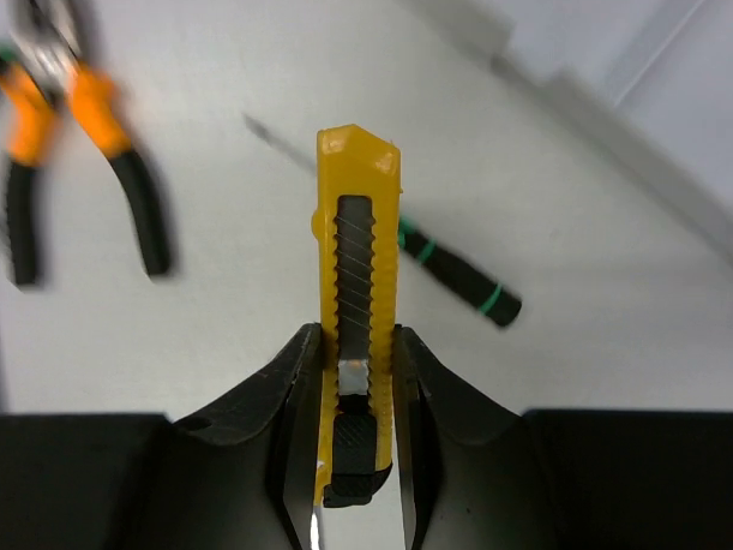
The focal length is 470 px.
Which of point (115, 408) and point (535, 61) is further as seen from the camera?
point (115, 408)

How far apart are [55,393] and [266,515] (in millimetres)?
229

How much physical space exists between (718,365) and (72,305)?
0.317m

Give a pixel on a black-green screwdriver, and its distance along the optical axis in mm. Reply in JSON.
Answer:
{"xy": [457, 274], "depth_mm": 214}

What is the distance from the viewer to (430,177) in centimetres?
21.8

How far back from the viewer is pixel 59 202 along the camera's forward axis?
22.4 centimetres

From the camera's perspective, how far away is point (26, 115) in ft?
0.683

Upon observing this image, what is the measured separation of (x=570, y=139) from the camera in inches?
8.37

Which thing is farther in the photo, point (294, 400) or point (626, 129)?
point (626, 129)

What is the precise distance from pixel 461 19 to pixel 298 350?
16.8cm

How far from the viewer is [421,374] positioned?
100 mm

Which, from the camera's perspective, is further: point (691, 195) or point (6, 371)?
point (6, 371)

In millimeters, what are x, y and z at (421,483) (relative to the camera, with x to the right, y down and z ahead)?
(9, 32, 73)

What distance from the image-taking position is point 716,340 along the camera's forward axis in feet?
0.741

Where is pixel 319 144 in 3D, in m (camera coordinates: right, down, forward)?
(-0.011, -0.032, 0.115)

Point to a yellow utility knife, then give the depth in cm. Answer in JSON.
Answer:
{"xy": [359, 261], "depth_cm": 12.4}

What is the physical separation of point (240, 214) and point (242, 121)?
0.140 ft

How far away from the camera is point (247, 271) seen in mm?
227

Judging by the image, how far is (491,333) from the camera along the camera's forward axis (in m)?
0.228
